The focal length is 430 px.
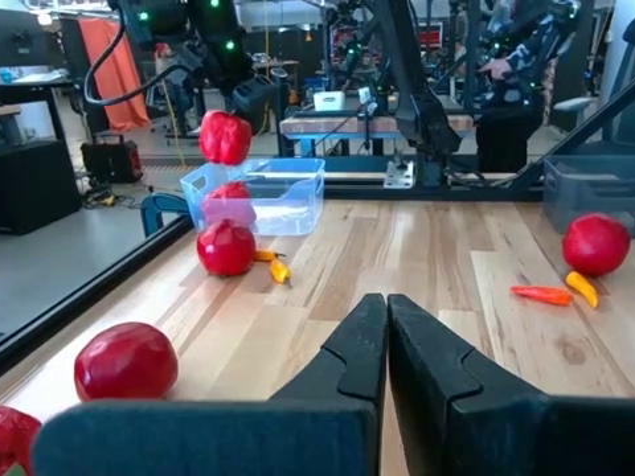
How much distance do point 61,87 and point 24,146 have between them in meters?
0.855

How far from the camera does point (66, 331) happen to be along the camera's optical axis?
432 mm

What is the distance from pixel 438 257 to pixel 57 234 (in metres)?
3.300

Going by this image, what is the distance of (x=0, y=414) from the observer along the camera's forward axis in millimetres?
251

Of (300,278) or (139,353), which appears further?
(300,278)

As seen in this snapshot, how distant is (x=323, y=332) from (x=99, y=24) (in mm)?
5052

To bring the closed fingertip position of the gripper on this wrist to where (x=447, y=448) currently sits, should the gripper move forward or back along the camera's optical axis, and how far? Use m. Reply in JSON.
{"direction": "back", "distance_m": 0.049}

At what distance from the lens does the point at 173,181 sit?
13.661ft

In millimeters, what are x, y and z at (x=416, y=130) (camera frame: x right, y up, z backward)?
(157, 171, -672)

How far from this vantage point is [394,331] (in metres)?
0.086

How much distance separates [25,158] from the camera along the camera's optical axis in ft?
10.541

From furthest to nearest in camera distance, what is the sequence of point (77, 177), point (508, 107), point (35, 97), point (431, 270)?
point (77, 177)
point (35, 97)
point (508, 107)
point (431, 270)

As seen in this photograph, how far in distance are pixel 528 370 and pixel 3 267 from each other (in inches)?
123.82

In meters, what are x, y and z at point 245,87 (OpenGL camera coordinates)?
(-0.095, 0.201, -0.582)

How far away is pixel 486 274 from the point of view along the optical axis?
474 millimetres

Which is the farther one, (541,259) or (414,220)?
(414,220)

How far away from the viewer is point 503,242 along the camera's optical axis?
0.550m

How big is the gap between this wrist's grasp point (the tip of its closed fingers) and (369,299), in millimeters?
10

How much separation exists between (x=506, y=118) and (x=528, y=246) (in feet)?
4.433

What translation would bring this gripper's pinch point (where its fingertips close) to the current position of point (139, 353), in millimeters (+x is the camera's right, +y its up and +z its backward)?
(-142, -61, -199)

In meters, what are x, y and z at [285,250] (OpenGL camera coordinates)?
(-0.042, -0.017, -0.576)

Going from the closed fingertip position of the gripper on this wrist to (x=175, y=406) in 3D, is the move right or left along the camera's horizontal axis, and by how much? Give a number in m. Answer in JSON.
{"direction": "left", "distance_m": 0.030}

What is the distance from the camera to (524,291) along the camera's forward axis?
1.390ft

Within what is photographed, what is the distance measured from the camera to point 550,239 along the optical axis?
0.548 metres

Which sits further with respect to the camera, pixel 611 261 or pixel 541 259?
pixel 541 259

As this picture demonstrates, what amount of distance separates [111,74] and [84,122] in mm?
582

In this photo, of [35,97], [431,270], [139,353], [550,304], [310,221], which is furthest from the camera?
[35,97]
